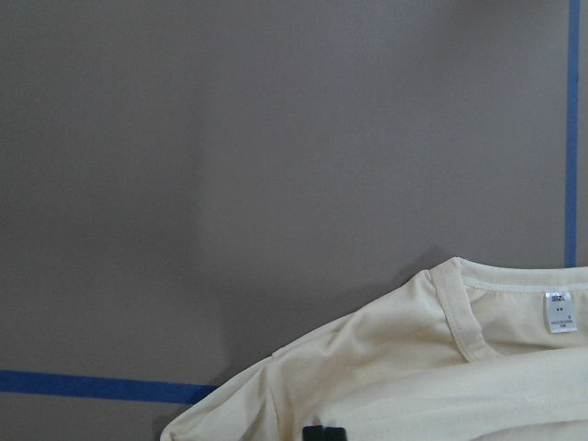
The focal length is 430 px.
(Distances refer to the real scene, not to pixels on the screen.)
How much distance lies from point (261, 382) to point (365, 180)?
13.1 centimetres

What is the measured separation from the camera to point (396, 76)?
275 millimetres

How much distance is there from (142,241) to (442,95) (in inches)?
8.23

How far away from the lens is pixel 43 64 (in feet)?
0.723

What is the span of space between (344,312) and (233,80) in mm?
149

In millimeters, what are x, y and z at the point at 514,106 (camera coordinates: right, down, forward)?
(154, -82, 297)

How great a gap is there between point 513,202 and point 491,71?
93 mm

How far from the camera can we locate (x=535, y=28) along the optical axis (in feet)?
1.020

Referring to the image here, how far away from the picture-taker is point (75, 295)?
21.2cm

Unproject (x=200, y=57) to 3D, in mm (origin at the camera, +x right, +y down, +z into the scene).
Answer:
(-53, -94, 243)

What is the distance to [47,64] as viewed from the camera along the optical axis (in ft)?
0.724

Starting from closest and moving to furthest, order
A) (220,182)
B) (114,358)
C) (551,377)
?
(114,358) → (220,182) → (551,377)

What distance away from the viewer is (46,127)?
21.7 cm

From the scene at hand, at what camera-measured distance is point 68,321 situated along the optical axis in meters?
0.209

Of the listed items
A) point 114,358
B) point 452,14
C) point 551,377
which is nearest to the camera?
point 114,358

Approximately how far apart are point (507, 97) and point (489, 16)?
60mm

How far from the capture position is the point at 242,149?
0.797 ft

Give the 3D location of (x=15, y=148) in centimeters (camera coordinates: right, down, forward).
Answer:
(-13.9, -3.7, 21.2)

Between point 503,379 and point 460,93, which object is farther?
point 460,93

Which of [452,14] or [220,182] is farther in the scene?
[452,14]

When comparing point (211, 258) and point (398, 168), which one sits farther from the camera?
point (398, 168)

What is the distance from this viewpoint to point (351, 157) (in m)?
0.260

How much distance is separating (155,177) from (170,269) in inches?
1.96
